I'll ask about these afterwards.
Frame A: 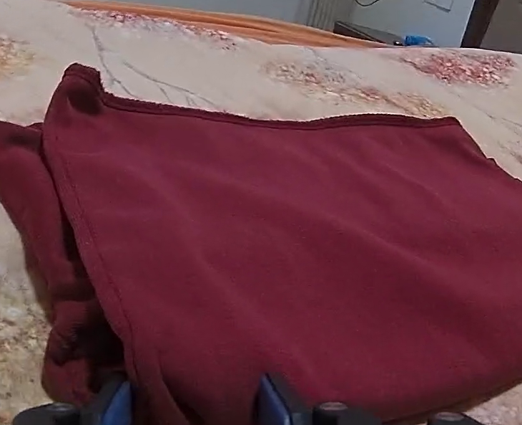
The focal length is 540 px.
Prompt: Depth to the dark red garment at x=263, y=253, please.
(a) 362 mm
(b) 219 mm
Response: b

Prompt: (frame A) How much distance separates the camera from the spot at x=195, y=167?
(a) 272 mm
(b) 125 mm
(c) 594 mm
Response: a

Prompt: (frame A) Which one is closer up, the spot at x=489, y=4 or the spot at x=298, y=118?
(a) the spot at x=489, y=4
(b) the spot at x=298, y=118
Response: b

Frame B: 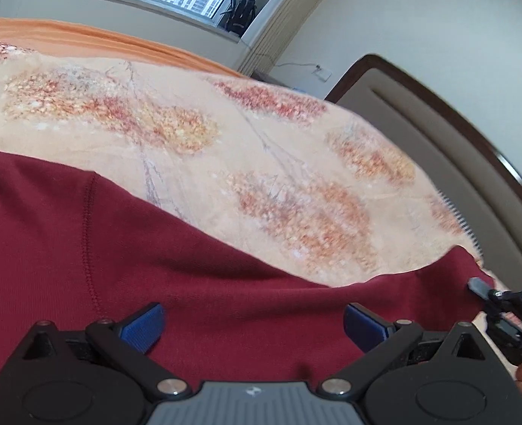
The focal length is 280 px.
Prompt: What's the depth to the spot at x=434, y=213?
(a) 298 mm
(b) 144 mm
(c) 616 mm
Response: c

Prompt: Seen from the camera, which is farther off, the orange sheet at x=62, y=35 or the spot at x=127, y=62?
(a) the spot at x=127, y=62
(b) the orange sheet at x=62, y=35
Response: b

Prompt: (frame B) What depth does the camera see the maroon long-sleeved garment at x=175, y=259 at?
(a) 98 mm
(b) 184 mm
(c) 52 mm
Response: b

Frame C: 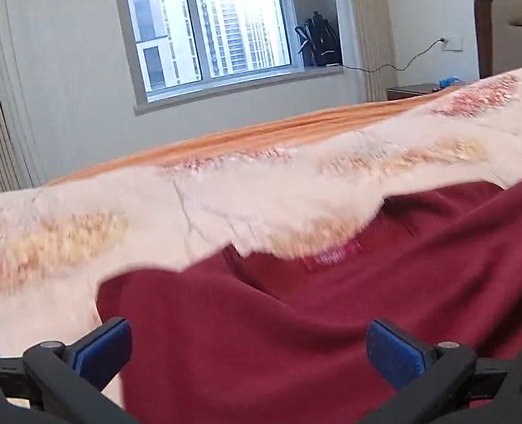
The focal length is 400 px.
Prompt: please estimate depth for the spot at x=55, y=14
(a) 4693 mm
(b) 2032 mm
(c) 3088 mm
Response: b

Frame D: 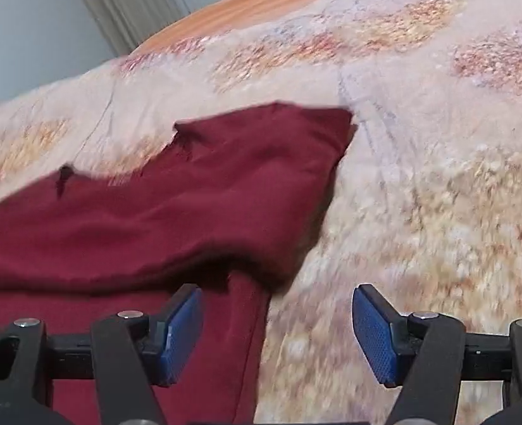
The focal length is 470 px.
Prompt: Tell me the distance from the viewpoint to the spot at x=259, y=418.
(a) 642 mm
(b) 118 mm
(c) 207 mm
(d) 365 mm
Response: c

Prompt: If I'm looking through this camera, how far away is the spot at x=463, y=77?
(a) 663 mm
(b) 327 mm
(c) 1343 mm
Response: b

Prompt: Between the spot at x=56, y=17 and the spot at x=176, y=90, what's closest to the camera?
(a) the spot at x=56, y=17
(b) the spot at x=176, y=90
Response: b

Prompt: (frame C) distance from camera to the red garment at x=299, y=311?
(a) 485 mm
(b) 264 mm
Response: b

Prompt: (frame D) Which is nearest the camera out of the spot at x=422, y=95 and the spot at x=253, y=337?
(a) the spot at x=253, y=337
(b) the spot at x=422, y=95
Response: a

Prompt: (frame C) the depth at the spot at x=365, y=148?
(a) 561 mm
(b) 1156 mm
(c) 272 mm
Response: a

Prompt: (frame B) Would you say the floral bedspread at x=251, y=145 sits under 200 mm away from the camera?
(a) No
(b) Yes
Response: a

